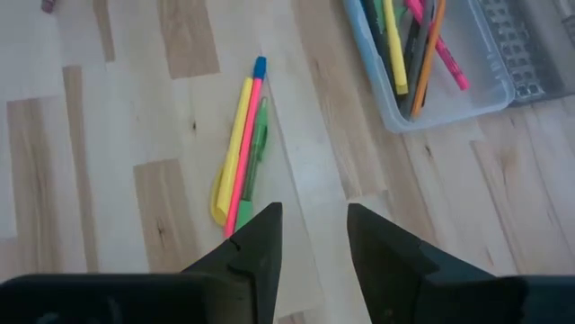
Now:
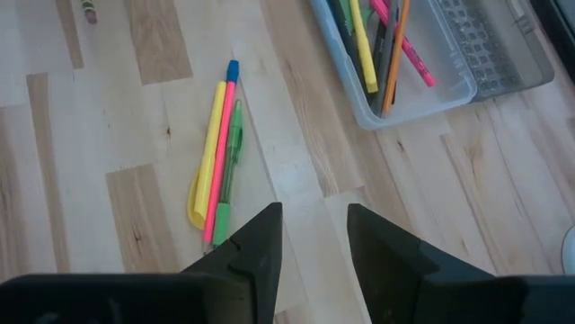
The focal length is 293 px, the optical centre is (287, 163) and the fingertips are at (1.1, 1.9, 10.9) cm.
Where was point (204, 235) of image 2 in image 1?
[225, 231]
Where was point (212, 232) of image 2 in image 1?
[233, 229]
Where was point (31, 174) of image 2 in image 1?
[65, 164]
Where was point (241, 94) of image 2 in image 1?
[267, 91]
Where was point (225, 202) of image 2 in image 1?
[246, 200]
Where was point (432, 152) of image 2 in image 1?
[461, 158]
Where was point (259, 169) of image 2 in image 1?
[282, 167]
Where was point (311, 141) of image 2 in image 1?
[335, 142]
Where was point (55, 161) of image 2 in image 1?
[86, 152]
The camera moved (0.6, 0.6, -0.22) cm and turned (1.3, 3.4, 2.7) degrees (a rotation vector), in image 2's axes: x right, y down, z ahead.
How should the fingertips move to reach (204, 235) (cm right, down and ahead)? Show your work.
Match in image 1: (225, 231)
Lens distortion: small
Corrected for the turn = (225, 231) rotated by (-1.3, -3.4, -2.7) degrees = (210, 242)
Disparity in y = 242 - 235 = 7 px, too small to triangulate
Depth ≈ 24.0 cm
Right of the camera = (x - centre x) · depth / focal length = (204 - 287) · 24.0 / 293 = -6.8 cm
Down from the camera = (y - centre y) · depth / focal length = (235 - 163) · 24.0 / 293 = 5.9 cm
From the fingertips = (right, down, depth) - fingertips = (-6.8, 5.9, 24.0) - (1.1, 1.9, 10.9) = (-7.9, 4.0, 13.1) cm
Between the fingers? no
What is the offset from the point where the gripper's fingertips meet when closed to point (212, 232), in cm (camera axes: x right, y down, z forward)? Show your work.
Match in image 1: (233, 229)
Lens distortion: small
Corrected for the turn = (233, 229) rotated by (-1.3, -3.4, -2.7) degrees = (218, 240)
Disparity in y = 240 - 232 = 8 px, too small to triangulate
Depth ≈ 24.3 cm
Right of the camera = (x - centre x) · depth / focal length = (212 - 287) · 24.3 / 293 = -6.2 cm
Down from the camera = (y - centre y) · depth / focal length = (232 - 163) · 24.3 / 293 = 5.7 cm
From the fingertips = (right, down, depth) - fingertips = (-6.2, 5.7, 24.3) - (1.1, 1.9, 10.9) = (-7.3, 3.8, 13.4) cm
Between the fingers? no
